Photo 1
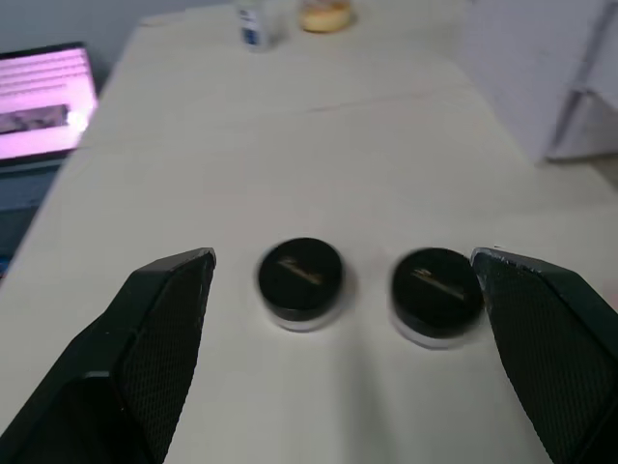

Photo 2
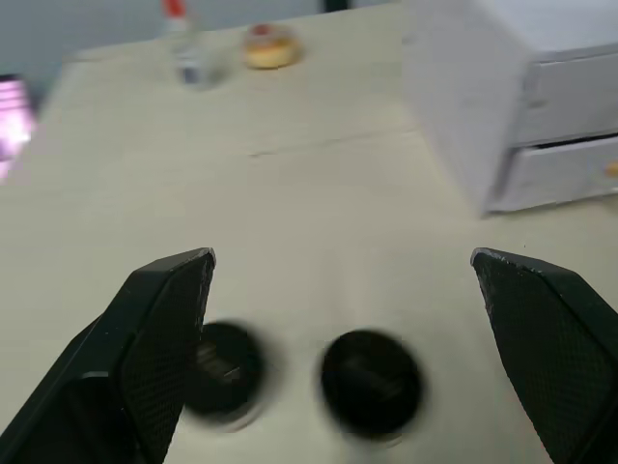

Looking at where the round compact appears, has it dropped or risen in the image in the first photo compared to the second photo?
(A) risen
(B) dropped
A
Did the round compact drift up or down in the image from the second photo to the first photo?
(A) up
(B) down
A
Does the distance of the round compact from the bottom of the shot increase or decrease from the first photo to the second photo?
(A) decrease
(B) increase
A
